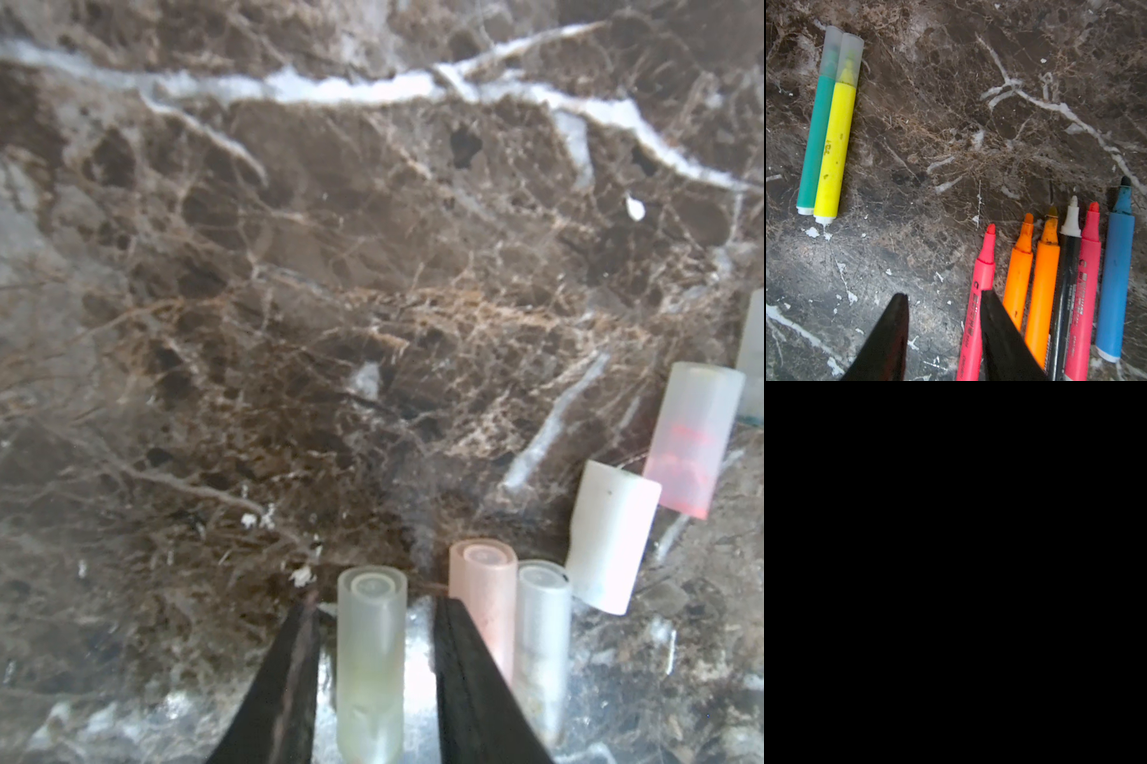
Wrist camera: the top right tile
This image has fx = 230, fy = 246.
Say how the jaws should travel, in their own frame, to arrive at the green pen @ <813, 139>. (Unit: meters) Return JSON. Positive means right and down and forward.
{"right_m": -0.098, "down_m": -0.032, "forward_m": 0.102}

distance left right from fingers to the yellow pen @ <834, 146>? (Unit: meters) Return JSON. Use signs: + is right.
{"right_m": -0.082}

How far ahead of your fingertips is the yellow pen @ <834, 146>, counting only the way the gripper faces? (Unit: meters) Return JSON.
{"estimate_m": 0.098}

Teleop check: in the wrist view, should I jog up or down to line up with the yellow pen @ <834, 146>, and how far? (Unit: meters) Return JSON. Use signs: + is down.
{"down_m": -0.028}

